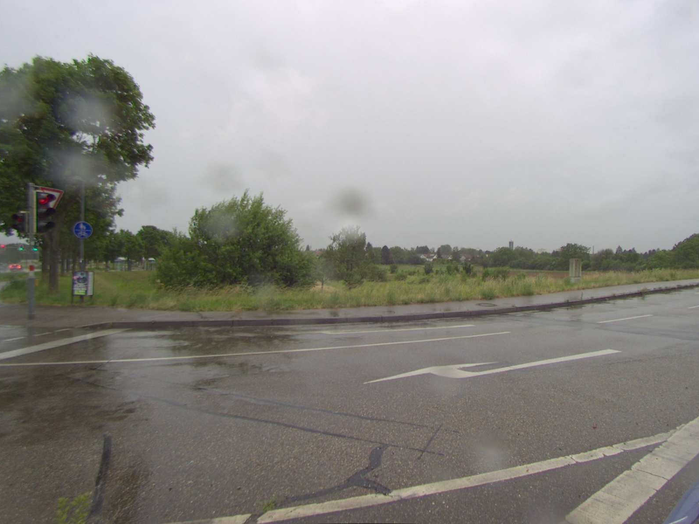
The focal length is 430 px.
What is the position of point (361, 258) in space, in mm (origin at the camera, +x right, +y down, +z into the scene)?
(1321, -404, 48694)

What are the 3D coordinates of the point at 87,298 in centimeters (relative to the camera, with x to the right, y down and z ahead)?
(-1043, 140, 1779)

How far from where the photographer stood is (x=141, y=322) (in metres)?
11.3

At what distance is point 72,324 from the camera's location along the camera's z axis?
11702mm

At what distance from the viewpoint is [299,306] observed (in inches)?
543

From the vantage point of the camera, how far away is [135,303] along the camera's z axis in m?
15.2

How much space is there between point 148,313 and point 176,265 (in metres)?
11.9

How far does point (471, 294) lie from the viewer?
1614 centimetres

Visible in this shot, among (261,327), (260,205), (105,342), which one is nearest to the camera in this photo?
(105,342)

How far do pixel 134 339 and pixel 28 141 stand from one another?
11209 mm

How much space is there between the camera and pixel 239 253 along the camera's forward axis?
2145cm

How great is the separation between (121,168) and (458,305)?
14583 millimetres

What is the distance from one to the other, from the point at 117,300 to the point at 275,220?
26.0 feet

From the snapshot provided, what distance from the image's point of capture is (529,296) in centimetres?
1626

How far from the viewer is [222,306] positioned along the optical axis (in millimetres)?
13884

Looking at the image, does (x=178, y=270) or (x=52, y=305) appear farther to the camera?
(x=178, y=270)

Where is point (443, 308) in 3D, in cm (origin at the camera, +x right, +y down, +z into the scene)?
(289, 138, 1316)

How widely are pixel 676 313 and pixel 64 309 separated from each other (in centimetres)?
1872

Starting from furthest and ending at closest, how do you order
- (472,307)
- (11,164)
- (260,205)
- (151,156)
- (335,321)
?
(260,205)
(151,156)
(11,164)
(472,307)
(335,321)

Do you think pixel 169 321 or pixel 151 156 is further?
pixel 151 156

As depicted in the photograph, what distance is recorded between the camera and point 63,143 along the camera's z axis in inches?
626

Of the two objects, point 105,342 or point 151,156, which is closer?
point 105,342

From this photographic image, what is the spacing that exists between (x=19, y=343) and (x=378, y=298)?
31.7 ft
